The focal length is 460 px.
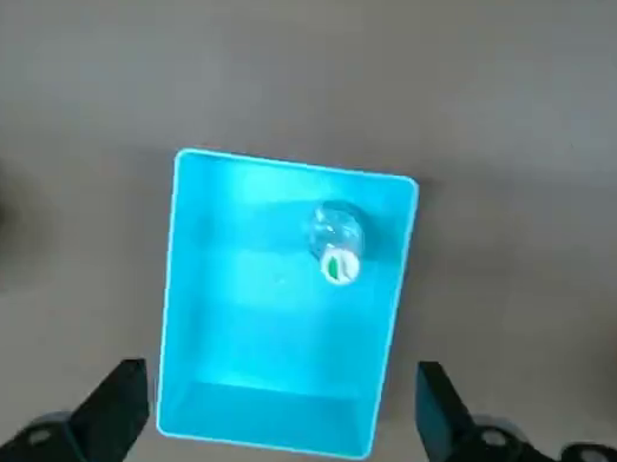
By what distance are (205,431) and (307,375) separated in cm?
14.7

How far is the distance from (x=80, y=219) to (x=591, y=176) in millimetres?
625

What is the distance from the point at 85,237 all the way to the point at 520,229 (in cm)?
53.9

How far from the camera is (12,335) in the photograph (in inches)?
23.55

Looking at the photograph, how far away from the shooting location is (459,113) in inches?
20.93

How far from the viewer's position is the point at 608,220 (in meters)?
0.556

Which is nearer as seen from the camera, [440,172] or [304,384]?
[440,172]

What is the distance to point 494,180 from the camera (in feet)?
1.798

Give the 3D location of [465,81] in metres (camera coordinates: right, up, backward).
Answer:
(0.182, 0.173, -0.524)

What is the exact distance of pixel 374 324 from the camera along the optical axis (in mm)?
548

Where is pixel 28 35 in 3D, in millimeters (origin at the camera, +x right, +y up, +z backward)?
(-323, 226, -519)

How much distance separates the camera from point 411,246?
56.9 centimetres

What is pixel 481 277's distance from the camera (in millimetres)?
574

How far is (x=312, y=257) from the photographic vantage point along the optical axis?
57.2 centimetres

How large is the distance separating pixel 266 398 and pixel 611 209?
49.1 cm

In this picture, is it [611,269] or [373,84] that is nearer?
[373,84]

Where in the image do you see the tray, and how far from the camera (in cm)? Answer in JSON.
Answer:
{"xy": [195, 319], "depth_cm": 57.8}

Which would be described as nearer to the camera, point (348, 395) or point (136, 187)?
point (136, 187)
